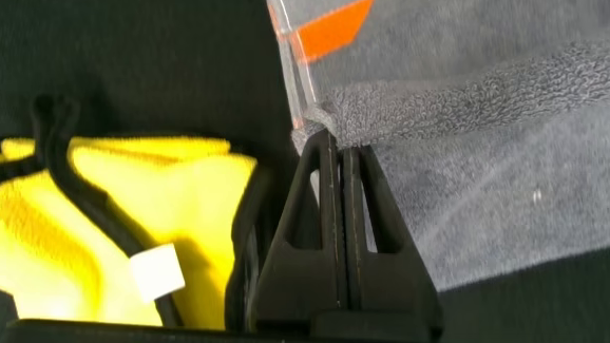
- the surface at (381, 16) depth value: 186 millimeters
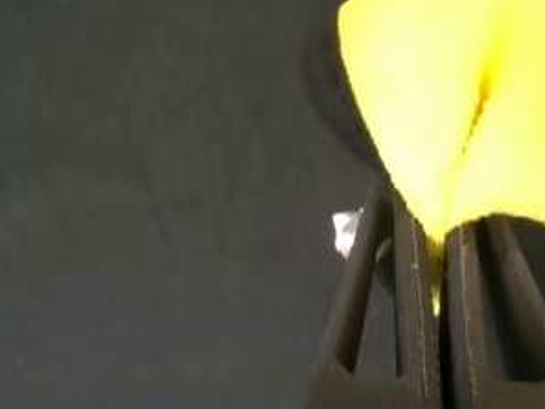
- the surface at (98, 402) depth value: 279 millimeters
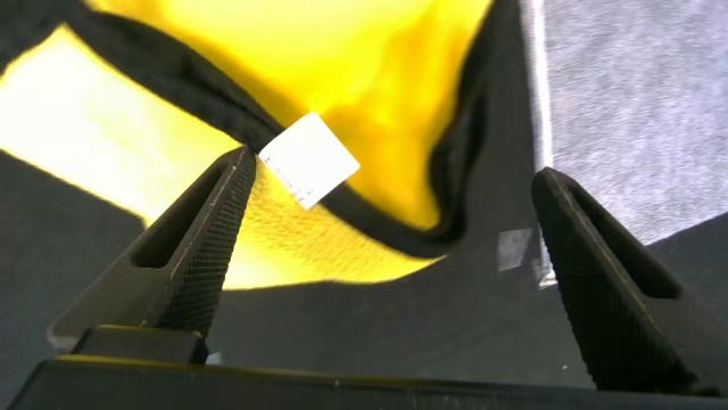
- the surface at (166, 43) depth value: 144 millimeters
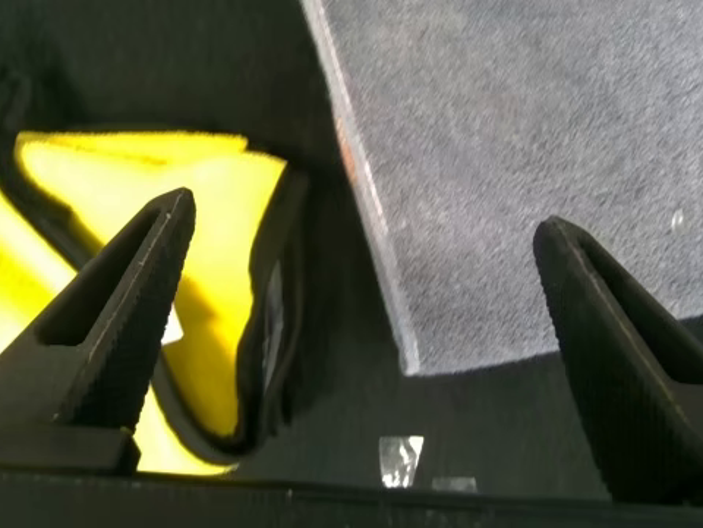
- the surface at (30, 286) depth value: 164 millimeters
